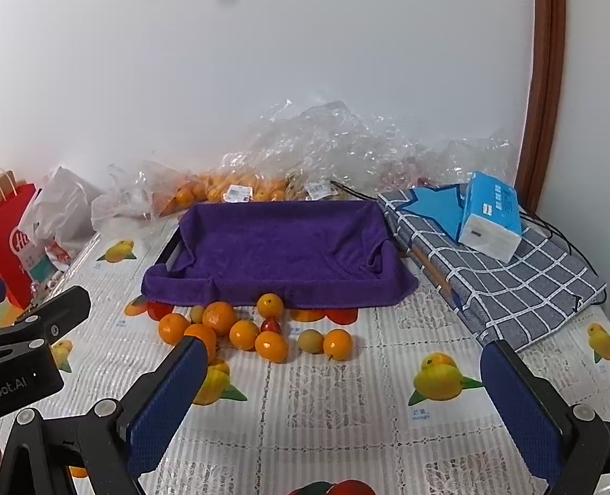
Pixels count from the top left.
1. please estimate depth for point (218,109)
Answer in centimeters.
Roughly 64.2 cm
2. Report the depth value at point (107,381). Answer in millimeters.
Roughly 318 mm
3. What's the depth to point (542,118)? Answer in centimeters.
Roughly 54.4 cm
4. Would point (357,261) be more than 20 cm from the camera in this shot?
Yep
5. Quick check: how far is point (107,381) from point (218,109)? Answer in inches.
Roughly 21.9 in
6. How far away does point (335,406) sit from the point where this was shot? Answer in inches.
Roughly 11.4 in
